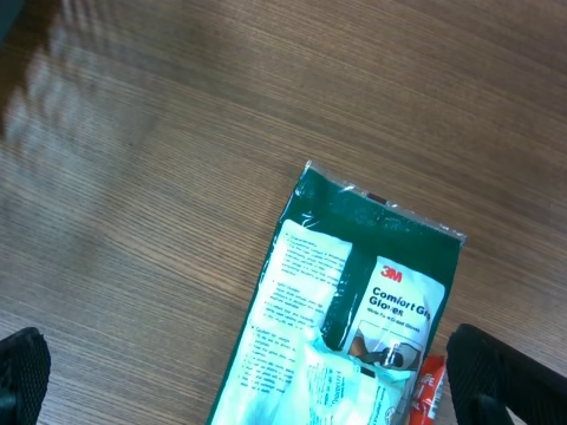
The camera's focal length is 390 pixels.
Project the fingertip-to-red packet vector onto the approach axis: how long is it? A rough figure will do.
10 centimeters or so.

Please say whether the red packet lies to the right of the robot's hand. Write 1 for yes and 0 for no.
1

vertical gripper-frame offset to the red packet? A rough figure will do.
Moving 14 centimeters down aligns it.

